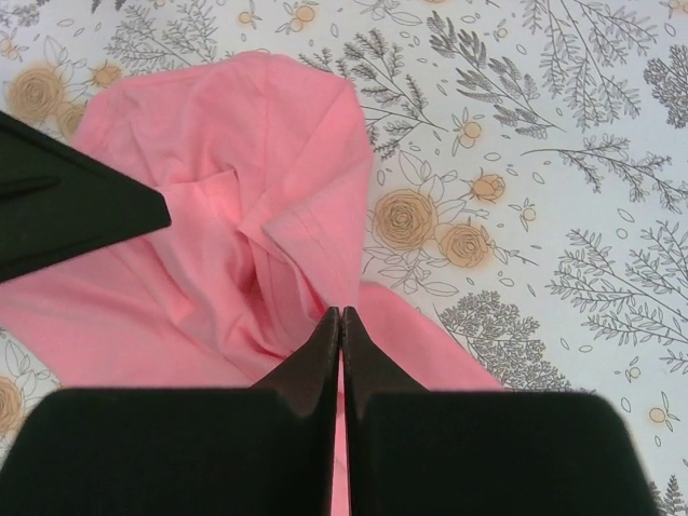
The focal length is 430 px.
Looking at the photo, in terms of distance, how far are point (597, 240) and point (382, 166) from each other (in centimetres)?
13.8

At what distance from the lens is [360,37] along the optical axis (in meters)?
0.283

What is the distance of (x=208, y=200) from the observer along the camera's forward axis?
0.849ft

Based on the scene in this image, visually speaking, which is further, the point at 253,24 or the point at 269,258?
the point at 253,24

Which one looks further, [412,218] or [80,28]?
[80,28]

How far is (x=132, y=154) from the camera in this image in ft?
0.944

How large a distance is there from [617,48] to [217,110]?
25.5 cm

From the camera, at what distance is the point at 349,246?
0.207 m

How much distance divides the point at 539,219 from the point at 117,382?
0.923 feet

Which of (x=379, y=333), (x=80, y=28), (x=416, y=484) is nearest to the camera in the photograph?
(x=416, y=484)

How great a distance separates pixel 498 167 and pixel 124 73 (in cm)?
26.5

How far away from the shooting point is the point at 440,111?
0.272 m

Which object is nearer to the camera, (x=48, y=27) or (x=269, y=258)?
(x=269, y=258)

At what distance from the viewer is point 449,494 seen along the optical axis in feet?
0.094

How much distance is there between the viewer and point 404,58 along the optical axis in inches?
10.96

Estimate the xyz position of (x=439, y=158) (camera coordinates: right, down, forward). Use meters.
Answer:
(0.060, -0.063, 0.270)

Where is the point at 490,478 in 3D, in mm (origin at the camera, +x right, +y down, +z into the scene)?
(10, 15, 29)

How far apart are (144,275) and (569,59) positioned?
0.972 feet

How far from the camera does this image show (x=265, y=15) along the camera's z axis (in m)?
0.292

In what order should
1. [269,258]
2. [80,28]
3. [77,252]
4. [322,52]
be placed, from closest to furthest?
[77,252] < [269,258] < [322,52] < [80,28]

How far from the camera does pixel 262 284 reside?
0.771ft

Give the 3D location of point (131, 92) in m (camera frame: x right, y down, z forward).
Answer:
(-0.144, -0.112, 0.286)

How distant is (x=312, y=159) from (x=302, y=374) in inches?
7.84
